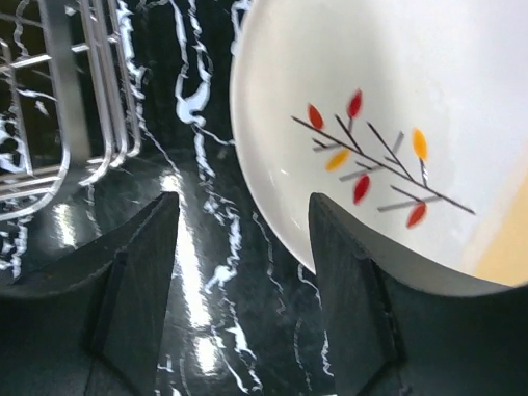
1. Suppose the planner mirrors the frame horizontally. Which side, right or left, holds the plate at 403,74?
Left.
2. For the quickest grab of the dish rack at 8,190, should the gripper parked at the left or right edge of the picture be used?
Left.
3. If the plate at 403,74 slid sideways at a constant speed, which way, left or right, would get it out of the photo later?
Left.
